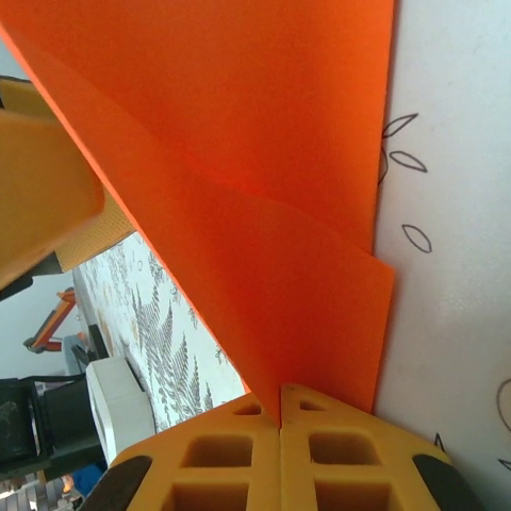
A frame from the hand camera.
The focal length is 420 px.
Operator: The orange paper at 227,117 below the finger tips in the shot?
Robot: no
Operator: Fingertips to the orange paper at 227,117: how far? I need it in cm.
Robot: 6.3 cm
